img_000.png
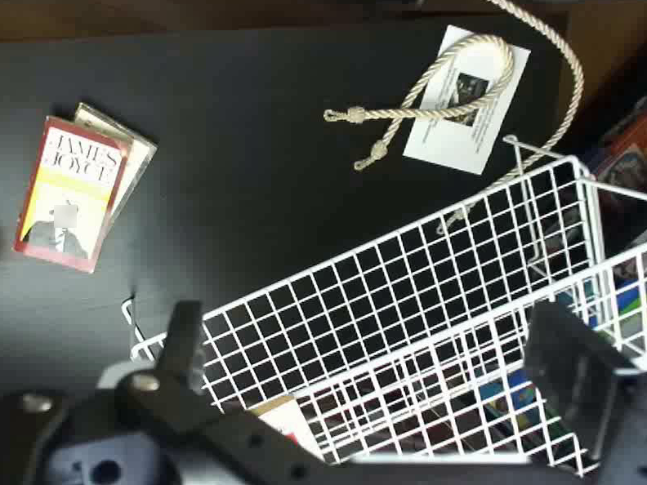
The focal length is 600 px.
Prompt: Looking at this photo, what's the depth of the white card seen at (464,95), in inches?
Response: Around 33.6 inches.

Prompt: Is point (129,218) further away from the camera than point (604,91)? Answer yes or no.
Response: No.

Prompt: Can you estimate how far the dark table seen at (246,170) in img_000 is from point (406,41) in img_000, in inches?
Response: Around 10.5 inches.

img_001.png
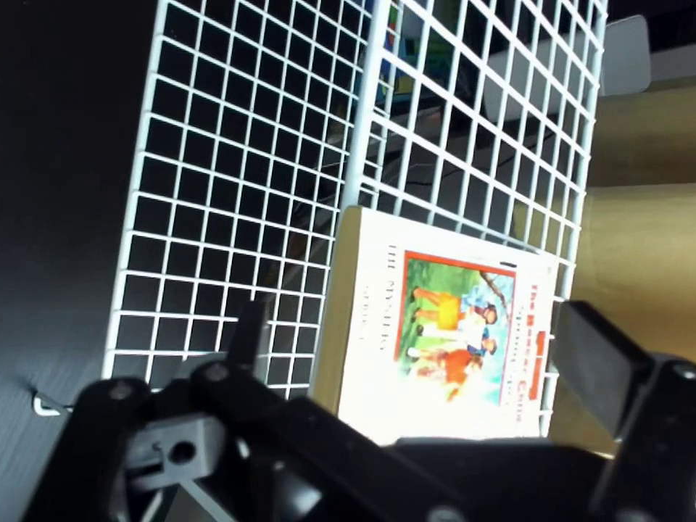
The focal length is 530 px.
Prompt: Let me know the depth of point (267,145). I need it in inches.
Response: Around 26.2 inches.

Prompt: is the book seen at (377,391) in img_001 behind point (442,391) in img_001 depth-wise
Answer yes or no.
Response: No.

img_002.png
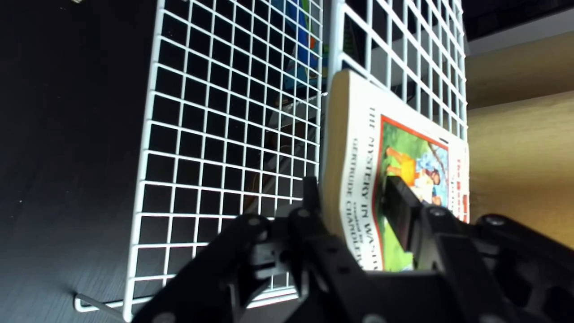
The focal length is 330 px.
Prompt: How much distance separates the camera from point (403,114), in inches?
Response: Around 7.4 inches.

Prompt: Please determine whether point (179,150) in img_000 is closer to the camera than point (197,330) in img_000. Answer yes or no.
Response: No.

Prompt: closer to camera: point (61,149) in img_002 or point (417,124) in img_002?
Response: Point (417,124) in img_002.

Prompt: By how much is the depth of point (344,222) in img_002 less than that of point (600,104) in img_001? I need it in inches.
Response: 19.4 inches.

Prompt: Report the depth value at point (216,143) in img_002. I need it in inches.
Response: Around 22.4 inches.

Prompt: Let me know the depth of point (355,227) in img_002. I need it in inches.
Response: Around 5.9 inches.

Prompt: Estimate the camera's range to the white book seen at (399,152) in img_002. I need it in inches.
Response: Around 7.3 inches.

